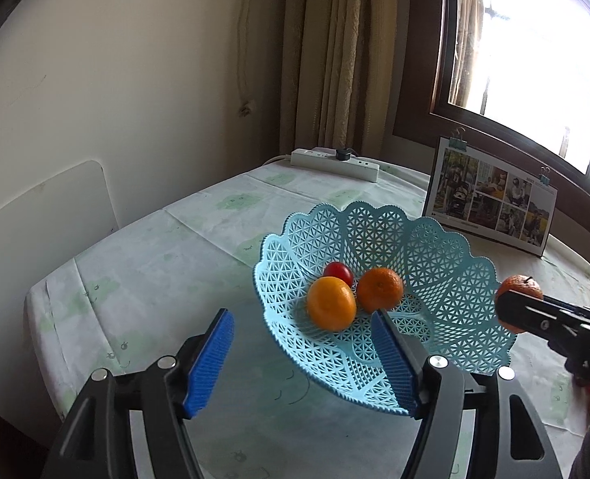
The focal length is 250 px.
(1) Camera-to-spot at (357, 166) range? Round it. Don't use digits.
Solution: forty-eight centimetres
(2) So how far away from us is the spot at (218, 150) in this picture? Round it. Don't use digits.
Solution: seventy-one centimetres
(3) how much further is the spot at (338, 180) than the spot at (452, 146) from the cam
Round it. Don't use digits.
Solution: fourteen centimetres
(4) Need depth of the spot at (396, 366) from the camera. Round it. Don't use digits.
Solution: eight centimetres
